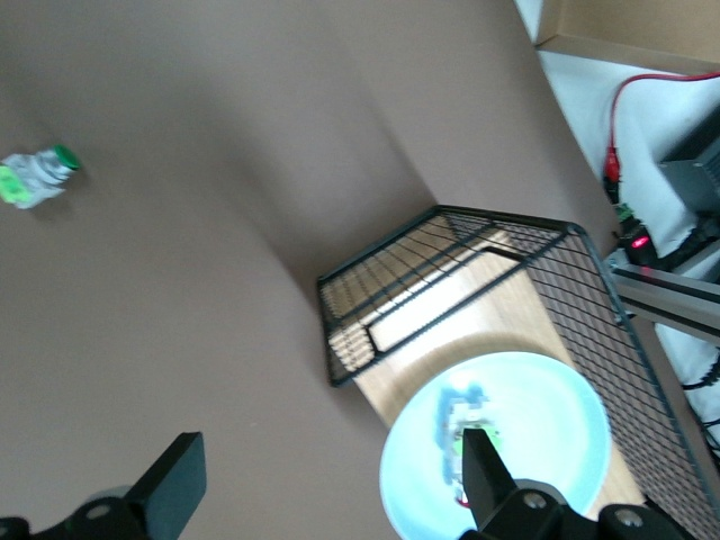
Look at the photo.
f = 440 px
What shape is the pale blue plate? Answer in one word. round
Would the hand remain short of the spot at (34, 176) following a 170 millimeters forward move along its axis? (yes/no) yes
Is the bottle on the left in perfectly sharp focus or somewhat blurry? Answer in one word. blurry
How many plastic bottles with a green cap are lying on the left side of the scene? just one
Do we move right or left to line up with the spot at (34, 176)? Left, as far as I can tell.
